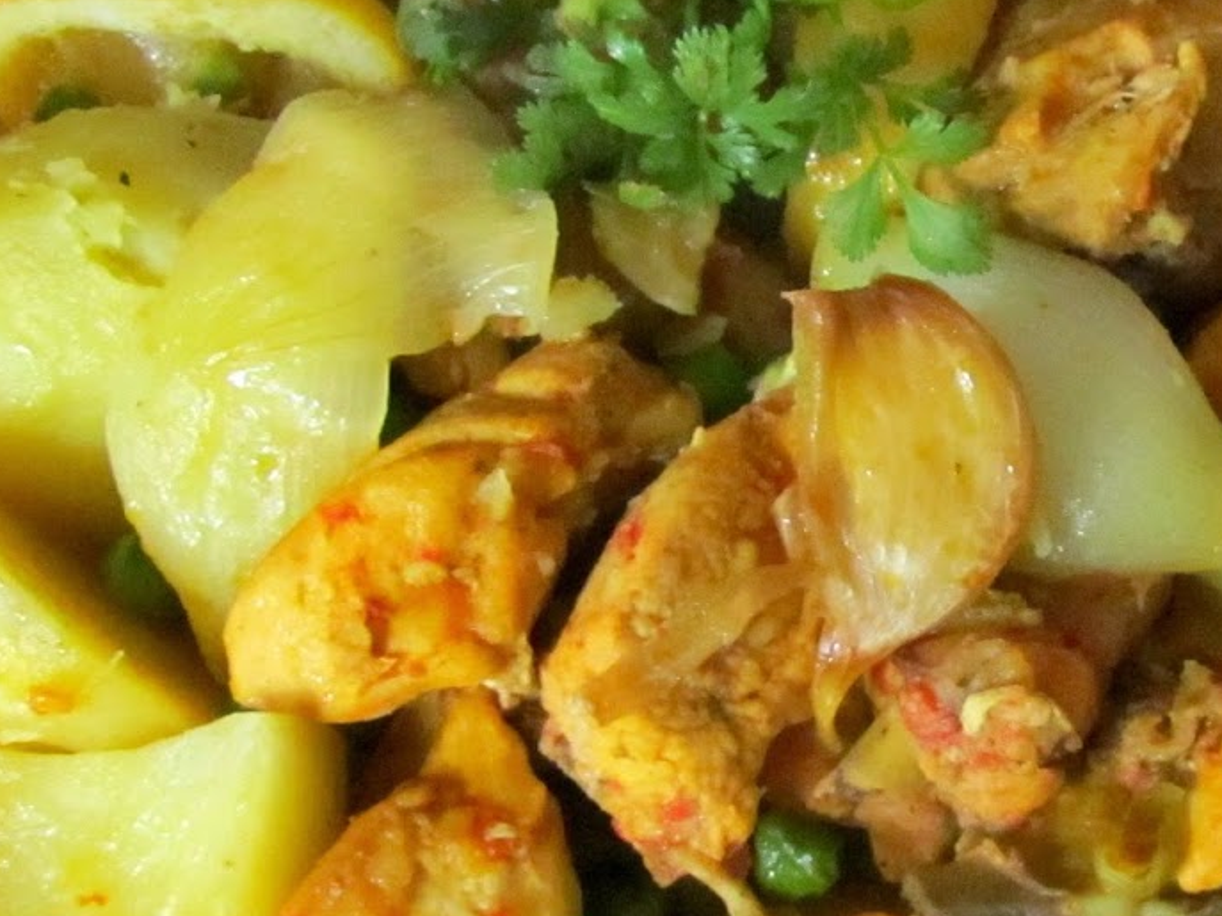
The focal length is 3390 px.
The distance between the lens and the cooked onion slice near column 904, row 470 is 13.0 inches.
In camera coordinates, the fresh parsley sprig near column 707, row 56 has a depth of 13.4 inches.
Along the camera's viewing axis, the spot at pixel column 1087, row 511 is 13.5 inches out.
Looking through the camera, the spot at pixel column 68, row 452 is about 14.3 inches away.
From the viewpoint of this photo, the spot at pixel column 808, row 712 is 13.4 inches away.
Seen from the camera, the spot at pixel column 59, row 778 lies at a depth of 13.4 inches.
